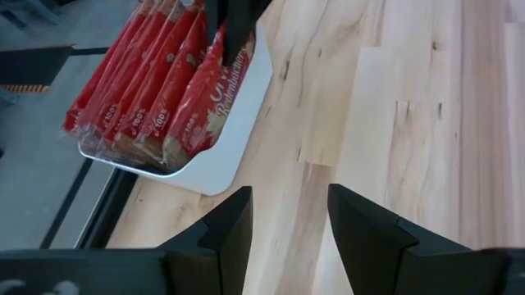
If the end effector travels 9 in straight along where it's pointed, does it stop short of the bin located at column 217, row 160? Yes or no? no
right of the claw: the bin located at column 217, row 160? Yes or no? no
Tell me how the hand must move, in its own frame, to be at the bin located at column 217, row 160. 2.1 in left; 1.4 in down; 4.9 in forward
